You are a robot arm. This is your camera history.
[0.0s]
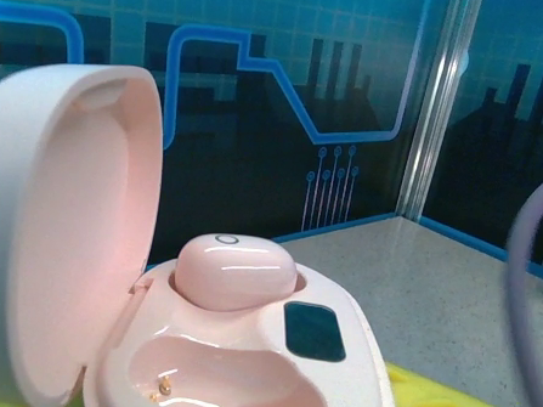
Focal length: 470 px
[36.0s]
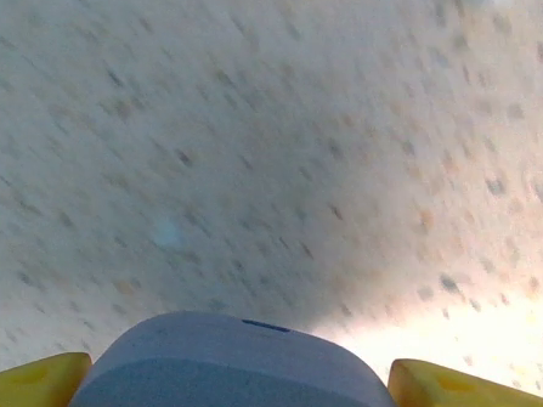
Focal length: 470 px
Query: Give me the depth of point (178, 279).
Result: 0.121 meters
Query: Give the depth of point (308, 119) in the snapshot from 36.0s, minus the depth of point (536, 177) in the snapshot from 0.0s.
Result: -0.696 meters
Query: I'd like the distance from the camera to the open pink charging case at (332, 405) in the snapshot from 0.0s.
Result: 0.058 meters
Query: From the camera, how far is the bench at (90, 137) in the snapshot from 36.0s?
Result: 0.114 meters
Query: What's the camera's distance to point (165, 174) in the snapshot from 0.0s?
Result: 0.594 meters
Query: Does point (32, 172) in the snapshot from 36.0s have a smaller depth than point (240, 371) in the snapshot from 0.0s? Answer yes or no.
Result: no
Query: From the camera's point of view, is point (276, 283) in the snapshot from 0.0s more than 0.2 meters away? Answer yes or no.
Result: no
